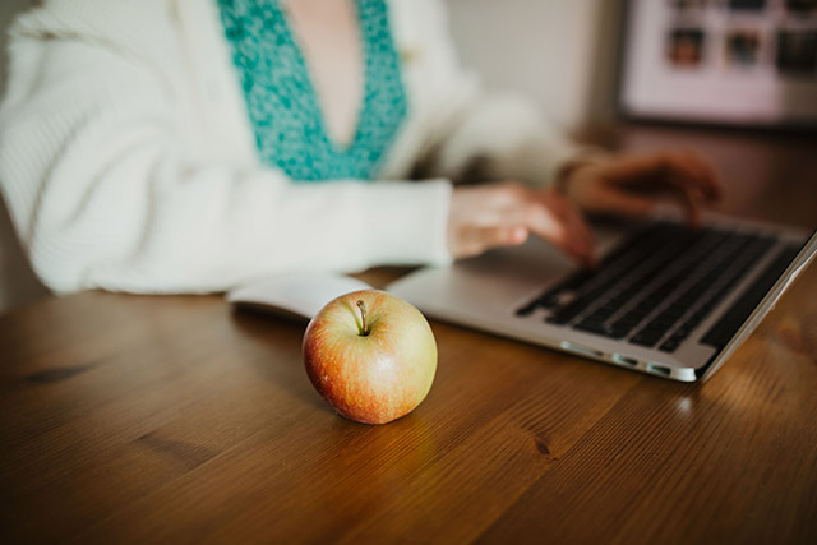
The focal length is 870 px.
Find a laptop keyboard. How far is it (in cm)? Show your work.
Location: (660, 286)
Opposite edges: (520, 314), (790, 250)
Size in the image = sqrt((790 - 520)^2 + (314 - 250)^2) = 277 px
Real size: about 19.1 cm
Depth = focal length * real size / size in the image = 870 * 19.1 / 277 = 60.0 cm
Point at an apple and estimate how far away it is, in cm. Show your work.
Location: (370, 356)
Opposite edges: (321, 309), (419, 403)
Size in the image = sqrt((419 - 321)^2 + (403 - 309)^2) = 136 px
Real size: about 7.0 cm
Depth = focal length * real size / size in the image = 870 * 7.0 / 136 = 44.8 cm
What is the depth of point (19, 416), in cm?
47.4
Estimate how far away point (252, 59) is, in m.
0.696
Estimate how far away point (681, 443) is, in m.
0.447
